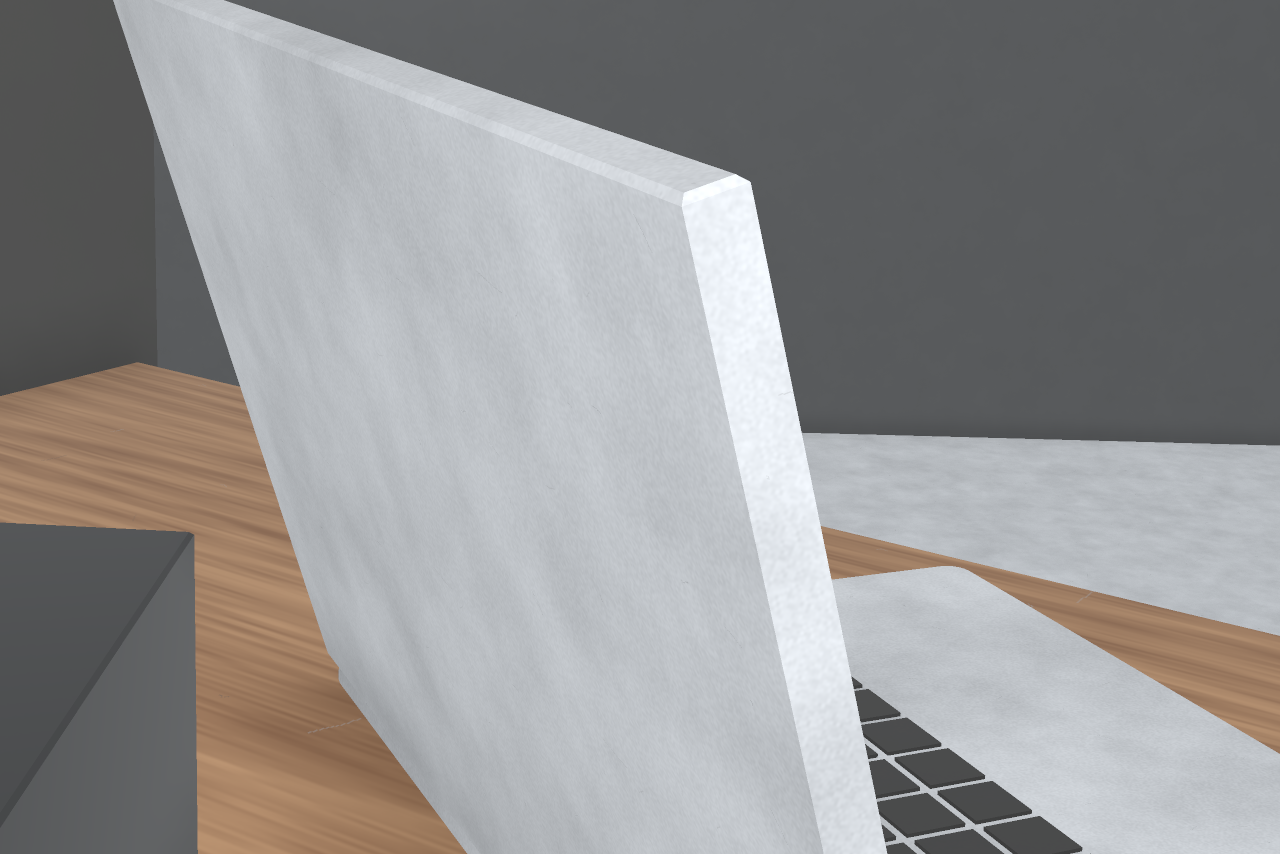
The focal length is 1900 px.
(1) Find the distance between the point at (x=1179, y=208) and the camera.
Solution: 313.0 centimetres.
(2) Please give distance of the point at (x=1229, y=825) from the point at (x=574, y=113).
Solution: 262.4 centimetres.
(3) Okay, the point at (x=1229, y=825) versus the point at (x=93, y=606): which one's closer to the camera?
Solution: The point at (x=93, y=606).
(4) is the point at (x=1247, y=807) closer than 80 centimetres to the camera
Solution: Yep.
(5) Depth estimate for the point at (x=574, y=113), please.
Solution: 299.6 centimetres.
(6) What's the depth to the point at (x=207, y=210)?
Solution: 44.4 centimetres.
(7) Range to the point at (x=1264, y=510)?
Solution: 290.8 centimetres.
(8) So how far is the point at (x=1264, y=510) from the point at (x=207, y=210)?
Solution: 268.6 centimetres.
